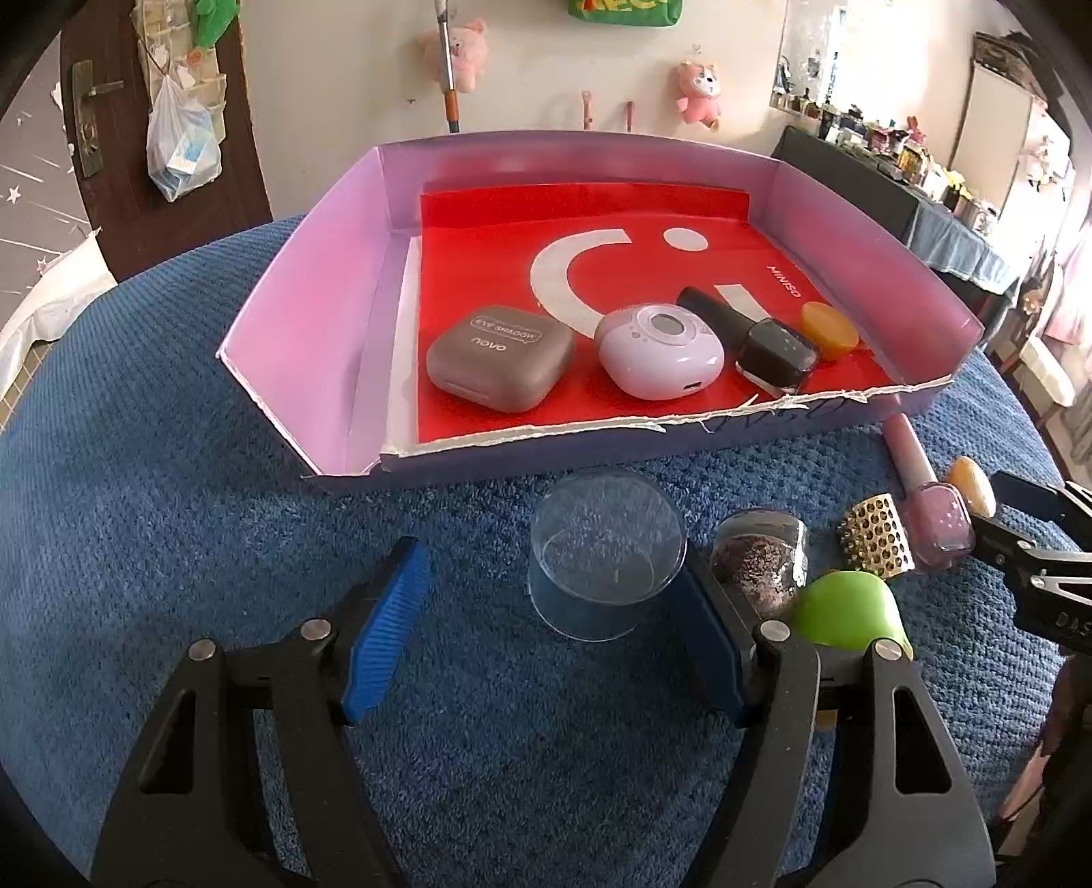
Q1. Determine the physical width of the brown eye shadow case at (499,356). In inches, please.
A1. 1.9 inches

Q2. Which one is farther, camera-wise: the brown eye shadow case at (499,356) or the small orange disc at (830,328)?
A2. the small orange disc

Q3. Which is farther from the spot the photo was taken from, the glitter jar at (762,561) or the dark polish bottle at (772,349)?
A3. the dark polish bottle

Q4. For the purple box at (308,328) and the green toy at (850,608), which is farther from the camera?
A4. the purple box

